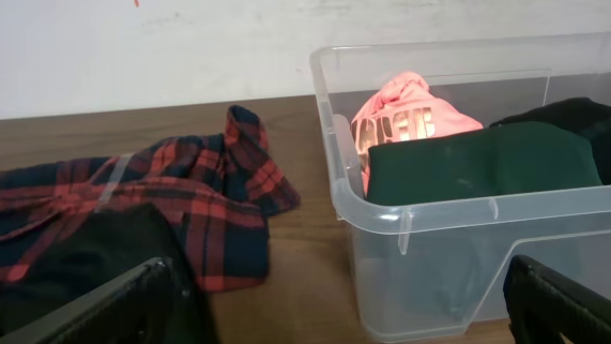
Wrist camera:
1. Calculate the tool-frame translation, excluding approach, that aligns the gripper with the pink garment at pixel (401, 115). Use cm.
Right 7.4 centimetres, down 5.5 centimetres.
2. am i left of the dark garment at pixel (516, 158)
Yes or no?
Yes.
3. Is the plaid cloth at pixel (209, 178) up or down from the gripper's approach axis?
Down.
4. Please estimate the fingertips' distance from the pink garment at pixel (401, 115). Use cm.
Approx. 29.3 centimetres.
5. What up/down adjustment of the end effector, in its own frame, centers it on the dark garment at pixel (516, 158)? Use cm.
Down 5.3 centimetres.
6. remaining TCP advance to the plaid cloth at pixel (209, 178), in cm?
Approx. 21.9 centimetres.
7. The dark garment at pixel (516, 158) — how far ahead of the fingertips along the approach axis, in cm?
Approx. 17.5 centimetres.
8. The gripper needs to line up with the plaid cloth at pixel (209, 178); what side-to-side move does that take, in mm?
Left 119 millimetres.
